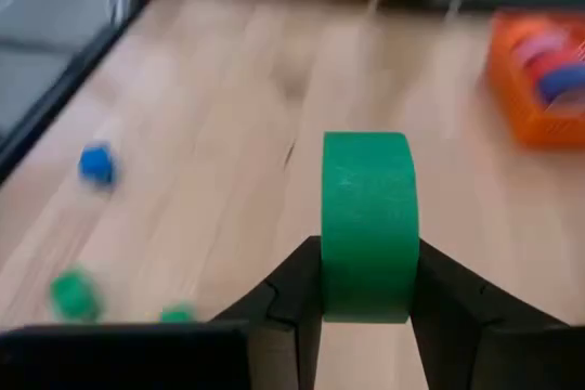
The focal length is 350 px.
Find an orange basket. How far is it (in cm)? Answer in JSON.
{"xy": [546, 129], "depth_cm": 31.5}
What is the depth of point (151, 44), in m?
0.406
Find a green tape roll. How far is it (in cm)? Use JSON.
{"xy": [371, 242], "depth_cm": 8.5}
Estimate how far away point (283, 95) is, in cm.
36.6
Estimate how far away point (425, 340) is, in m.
0.085
